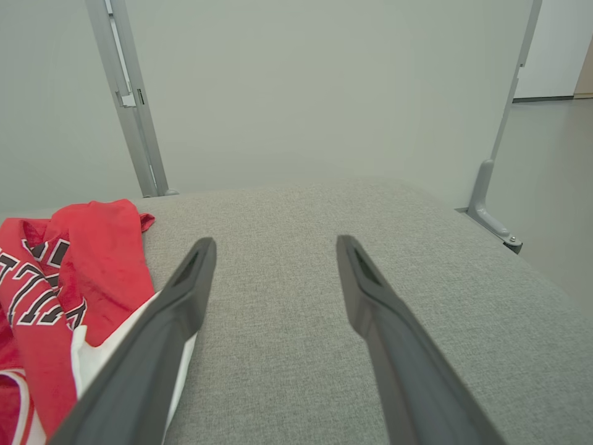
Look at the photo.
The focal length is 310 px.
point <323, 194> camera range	47.6 cm
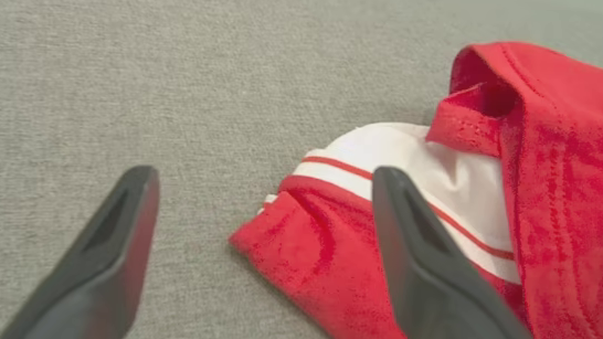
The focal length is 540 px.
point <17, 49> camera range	22.3 cm
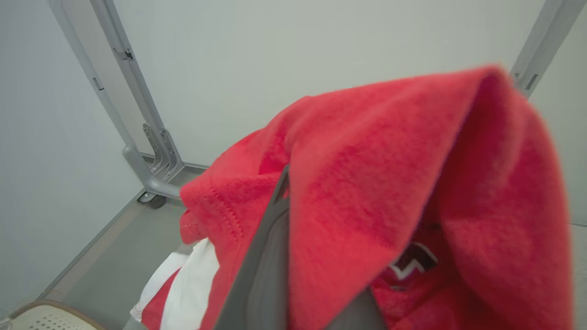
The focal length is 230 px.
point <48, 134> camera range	49.9 cm
